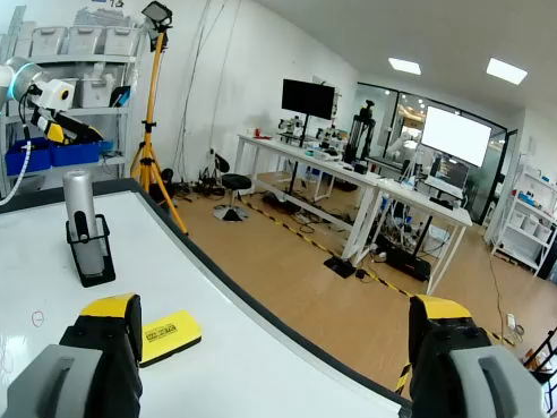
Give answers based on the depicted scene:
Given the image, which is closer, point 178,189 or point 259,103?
point 178,189

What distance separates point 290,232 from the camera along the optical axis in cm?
227.0

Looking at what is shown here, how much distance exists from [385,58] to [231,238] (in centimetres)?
428.5

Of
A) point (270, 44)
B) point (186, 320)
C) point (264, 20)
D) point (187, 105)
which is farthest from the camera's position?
point (270, 44)

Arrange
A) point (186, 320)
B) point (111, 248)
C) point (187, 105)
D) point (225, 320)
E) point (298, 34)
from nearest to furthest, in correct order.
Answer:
point (186, 320)
point (225, 320)
point (111, 248)
point (187, 105)
point (298, 34)

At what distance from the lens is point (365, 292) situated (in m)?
1.627

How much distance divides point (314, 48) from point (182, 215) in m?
3.695

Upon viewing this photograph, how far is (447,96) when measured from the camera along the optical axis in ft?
13.341

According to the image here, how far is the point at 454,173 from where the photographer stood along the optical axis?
164.5 cm

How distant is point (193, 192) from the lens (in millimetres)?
2671

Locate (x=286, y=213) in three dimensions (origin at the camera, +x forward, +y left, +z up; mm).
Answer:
(2656, -94, -51)

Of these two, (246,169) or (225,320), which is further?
(246,169)

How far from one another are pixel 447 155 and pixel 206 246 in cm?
216.2

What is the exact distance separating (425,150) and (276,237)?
70.46 inches

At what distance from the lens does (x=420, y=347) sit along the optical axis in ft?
0.217

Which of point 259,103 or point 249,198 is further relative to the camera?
point 259,103

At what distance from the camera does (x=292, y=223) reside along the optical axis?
2.452 m

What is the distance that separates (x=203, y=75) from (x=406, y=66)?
3.699m

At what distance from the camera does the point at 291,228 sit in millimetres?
2367

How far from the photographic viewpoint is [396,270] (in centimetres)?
196.6

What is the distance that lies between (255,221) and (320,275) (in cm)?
88.4

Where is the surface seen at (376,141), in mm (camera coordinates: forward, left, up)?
(5319, -2400, 1633)

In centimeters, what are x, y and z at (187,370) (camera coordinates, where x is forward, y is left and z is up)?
(24.3, 11.7, -21.4)
